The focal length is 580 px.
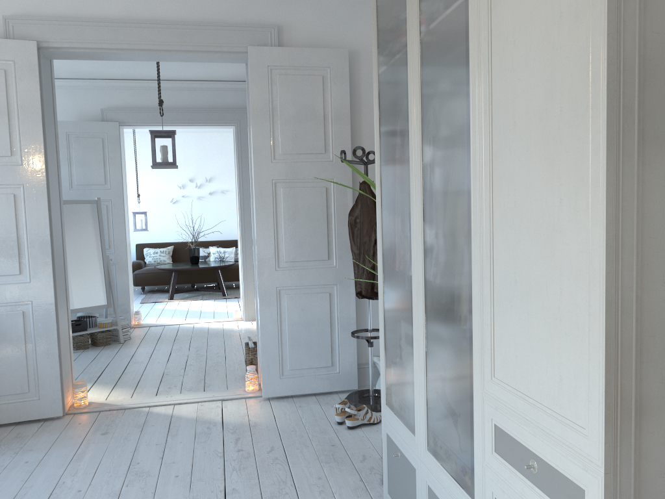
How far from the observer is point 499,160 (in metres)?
1.35

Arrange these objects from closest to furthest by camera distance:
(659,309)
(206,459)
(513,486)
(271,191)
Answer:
(659,309) < (513,486) < (206,459) < (271,191)

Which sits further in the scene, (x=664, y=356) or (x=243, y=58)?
(x=243, y=58)

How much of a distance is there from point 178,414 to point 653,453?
315 centimetres

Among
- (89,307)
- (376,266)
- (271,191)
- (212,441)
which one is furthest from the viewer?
(89,307)

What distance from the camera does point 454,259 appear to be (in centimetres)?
367

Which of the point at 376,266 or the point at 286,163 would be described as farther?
the point at 286,163

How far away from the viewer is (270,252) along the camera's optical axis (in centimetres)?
384

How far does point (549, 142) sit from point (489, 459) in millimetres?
803

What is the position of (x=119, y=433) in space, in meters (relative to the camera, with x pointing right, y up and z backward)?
(-1.26, -1.02, -3.39)

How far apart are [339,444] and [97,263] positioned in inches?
149

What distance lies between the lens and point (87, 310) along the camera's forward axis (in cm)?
576

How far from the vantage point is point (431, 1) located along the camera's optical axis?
13.4ft

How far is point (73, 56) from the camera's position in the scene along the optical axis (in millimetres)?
3711

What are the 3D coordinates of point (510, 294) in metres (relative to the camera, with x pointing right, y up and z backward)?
(0.41, -0.08, -1.32)

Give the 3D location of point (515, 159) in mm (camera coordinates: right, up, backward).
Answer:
(405, 223, -1276)

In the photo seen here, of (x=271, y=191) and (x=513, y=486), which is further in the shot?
(x=271, y=191)

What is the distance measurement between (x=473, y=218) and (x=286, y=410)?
8.34 ft

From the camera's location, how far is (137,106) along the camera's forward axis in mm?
6544

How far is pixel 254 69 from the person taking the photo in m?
3.74

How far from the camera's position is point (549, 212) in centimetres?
115

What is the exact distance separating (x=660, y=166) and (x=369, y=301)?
110 inches

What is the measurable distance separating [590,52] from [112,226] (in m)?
6.21
